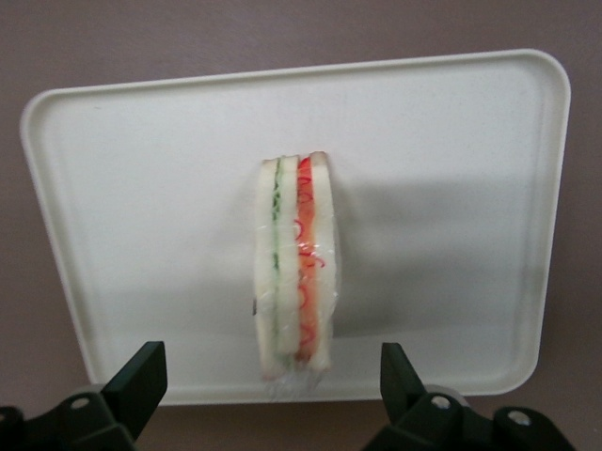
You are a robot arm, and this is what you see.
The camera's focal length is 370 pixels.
The width across the sandwich @ (293, 268) works out to 1.8 inches.
The length of the sandwich @ (293, 268) is about 5.6 inches.
From the camera's viewpoint, the farther of the sandwich @ (293, 268) and the tray @ (142, 188) is the tray.
